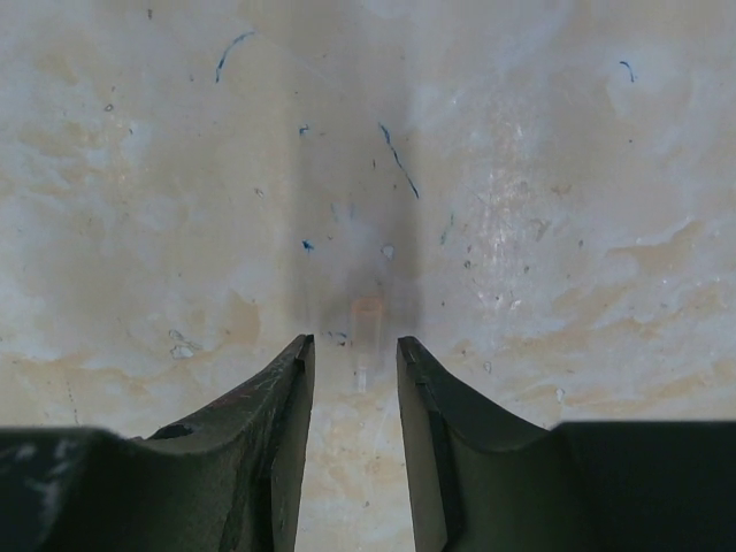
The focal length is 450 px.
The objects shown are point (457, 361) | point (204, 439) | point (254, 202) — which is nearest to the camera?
point (204, 439)

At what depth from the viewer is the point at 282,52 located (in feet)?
0.399

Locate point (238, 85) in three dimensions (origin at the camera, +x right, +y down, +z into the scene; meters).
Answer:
(-0.036, -0.054, 0.125)

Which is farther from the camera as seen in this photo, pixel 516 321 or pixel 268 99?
pixel 516 321

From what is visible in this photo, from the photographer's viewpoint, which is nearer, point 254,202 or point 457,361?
point 254,202

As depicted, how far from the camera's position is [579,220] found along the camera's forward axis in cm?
13.8

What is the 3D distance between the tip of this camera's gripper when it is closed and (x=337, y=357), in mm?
16

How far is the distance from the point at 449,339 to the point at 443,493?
0.092 meters

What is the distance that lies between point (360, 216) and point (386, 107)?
0.108 feet

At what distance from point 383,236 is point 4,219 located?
0.123 meters

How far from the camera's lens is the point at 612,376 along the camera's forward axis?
16.1 centimetres

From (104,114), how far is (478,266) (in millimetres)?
122

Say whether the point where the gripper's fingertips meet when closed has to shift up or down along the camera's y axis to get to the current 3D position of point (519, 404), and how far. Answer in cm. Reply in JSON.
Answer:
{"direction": "down", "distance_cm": 2.6}

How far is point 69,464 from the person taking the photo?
1.25 inches

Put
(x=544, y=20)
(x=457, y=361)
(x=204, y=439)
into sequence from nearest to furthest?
(x=204, y=439)
(x=544, y=20)
(x=457, y=361)

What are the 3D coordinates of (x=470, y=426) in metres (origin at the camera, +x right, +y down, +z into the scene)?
(0.017, 0.025, 0.076)

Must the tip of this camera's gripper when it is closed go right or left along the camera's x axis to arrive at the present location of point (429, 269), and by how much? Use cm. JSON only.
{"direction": "right", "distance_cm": 2.4}

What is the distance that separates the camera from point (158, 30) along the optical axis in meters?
0.120

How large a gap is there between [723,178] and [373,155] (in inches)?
4.09

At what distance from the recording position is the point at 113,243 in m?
0.146

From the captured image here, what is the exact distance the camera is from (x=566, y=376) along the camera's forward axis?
162 millimetres

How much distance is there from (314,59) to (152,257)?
81mm

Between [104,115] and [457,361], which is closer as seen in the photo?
[104,115]

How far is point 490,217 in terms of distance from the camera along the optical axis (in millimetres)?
139

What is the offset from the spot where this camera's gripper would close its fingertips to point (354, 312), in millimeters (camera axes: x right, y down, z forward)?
(-1, -9, 5)

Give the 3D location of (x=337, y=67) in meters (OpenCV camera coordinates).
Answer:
(-0.008, -0.058, 0.123)

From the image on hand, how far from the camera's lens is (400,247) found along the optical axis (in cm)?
14.4
